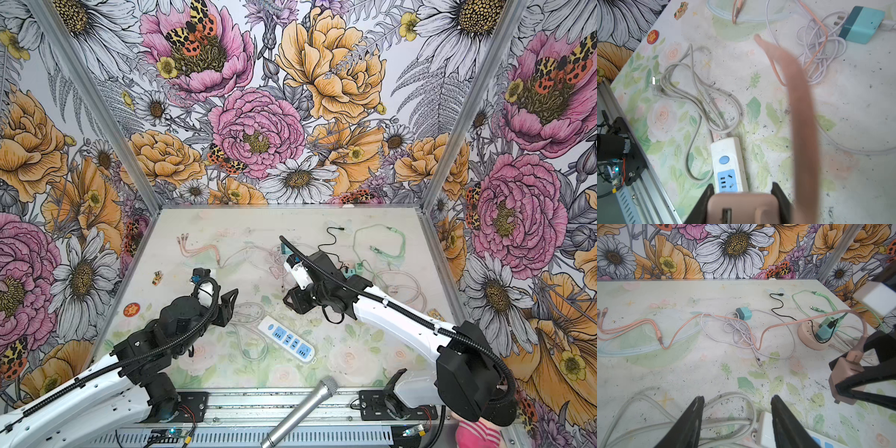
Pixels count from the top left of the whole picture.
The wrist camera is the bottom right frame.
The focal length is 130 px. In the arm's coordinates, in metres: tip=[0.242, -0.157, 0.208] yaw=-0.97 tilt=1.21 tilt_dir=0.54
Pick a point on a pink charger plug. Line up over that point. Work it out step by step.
Pink charger plug: pixel (846, 371)
Spot straight below the gripper: (719, 435)
Error right in the image ≈ 0.157 m
Error up in the image ≈ 0.050 m
Image right, in the arm's axes = (cos(yaw), sin(yaw)) = (cos(-0.97), sin(-0.97)) = (0.565, -0.825)
Image up, in the arm's axes = (-sin(yaw), cos(yaw)) = (0.825, 0.565)
Move = error right × image right + error up × image up = 0.157 × (0.565, -0.825) + 0.050 × (0.825, 0.565) = (0.130, -0.101) m
Goal = tip + move = (0.242, -0.157) + (0.130, -0.101) = (0.372, -0.258) m
Length of the move = √(0.130² + (-0.101)²) = 0.165 m
Already lined up (within 0.02 m)? 0.165 ≥ 0.02, so no
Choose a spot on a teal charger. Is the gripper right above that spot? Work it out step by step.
Teal charger: pixel (743, 313)
Spot straight below the gripper: (719, 435)
Error right in the image ≈ 0.052 m
Error up in the image ≈ 0.295 m
Image right, in the arm's axes = (cos(yaw), sin(yaw)) = (cos(-0.97), sin(-0.97)) = (0.565, -0.825)
Image up, in the arm's axes = (-sin(yaw), cos(yaw)) = (0.825, 0.565)
Move = error right × image right + error up × image up = 0.052 × (0.565, -0.825) + 0.295 × (0.825, 0.565) = (0.273, 0.124) m
Goal = tip + move = (0.242, -0.157) + (0.273, 0.124) = (0.515, -0.033) m
Length of the move = √(0.273² + 0.124²) = 0.300 m
Lined up (within 0.02 m)? 0.300 ≥ 0.02, so no
